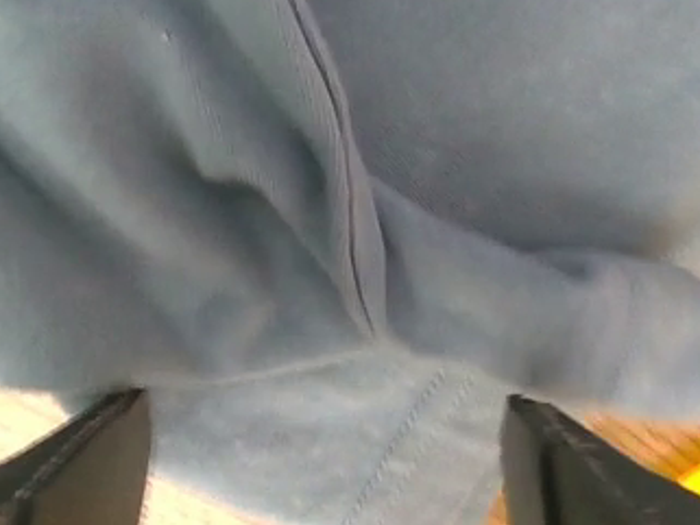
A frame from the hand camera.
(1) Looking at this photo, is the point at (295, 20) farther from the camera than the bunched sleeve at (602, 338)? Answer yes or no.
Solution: no
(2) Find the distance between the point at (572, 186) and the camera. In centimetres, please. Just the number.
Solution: 15.9
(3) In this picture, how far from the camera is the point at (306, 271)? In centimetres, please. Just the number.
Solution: 15.2
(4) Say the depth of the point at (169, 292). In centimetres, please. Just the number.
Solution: 14.6
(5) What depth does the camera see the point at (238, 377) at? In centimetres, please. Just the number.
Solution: 15.7
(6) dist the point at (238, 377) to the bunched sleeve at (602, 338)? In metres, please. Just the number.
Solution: 0.069
